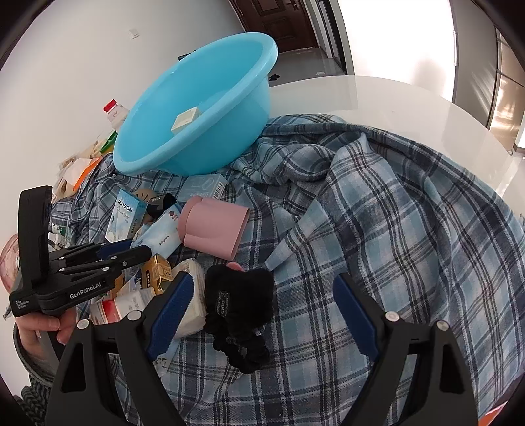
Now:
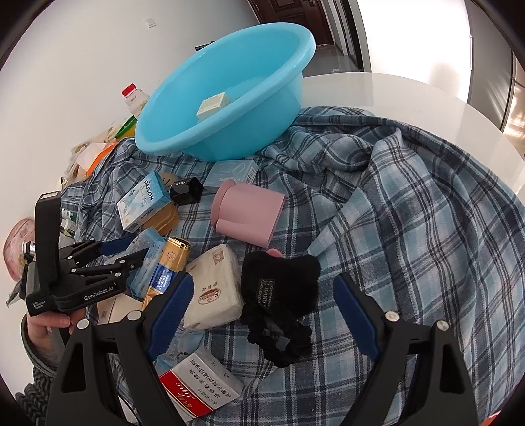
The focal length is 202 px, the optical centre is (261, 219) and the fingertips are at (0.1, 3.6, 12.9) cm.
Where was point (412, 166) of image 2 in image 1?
[376, 171]
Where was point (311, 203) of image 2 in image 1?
[272, 215]
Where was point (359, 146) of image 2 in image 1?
[320, 155]
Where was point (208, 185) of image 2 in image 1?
[180, 200]
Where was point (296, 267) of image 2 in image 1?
[249, 280]
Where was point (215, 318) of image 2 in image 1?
[184, 328]
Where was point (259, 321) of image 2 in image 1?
[222, 330]
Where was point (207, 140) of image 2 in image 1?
[179, 155]
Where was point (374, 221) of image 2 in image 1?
[333, 231]
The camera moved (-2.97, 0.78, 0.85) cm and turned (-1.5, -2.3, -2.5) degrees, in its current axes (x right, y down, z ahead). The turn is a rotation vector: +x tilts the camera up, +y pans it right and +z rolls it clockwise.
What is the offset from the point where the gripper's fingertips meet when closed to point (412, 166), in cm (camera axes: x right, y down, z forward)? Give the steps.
Same point in image 1: (376, 171)
Lens distortion: too large to triangulate
Depth ≈ 15.2 cm
Right of the camera ≈ 14.9 cm
Down from the camera ≈ -5.3 cm
From the fingertips = (right, down, depth) - fingertips = (14.9, -5.3, 15.2) - (0.1, 3.6, 12.9) = (14.8, -8.9, 2.3) cm
If I closed now, would that point be between the fingertips? no
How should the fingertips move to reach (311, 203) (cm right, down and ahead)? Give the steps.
Same point in image 1: (272, 215)
Lens distortion: small
With the camera's turn undone = (272, 215) rotated by (1.5, 2.3, 2.5) degrees = (280, 210)
Shift in x = 280 - 311 = -31 px
Pixels from centre = 280 - 261 = 19 px
Depth = (focal length × move right - pixels from centre × move ahead) / shift = (202 × (-2.97) - 19 × 0.85) / (-31) = (-599.94 - 16.15) / (-31) = -616.09 / (-31) = 19.9 cm
Right of the camera = (x - centre x) × depth / focal length = (311 - 261) × 19.9 / 202 = 4.9 cm
Down from the camera = (y - centre y) × depth / focal length = (203 - 219) × 19.9 / 202 = -1.6 cm
From the fingertips = (right, down, depth) - fingertips = (4.9, -1.6, 19.9) - (0.1, 3.6, 12.9) = (4.8, -5.2, 7.0) cm
If I closed now, would that point be between the fingertips? no
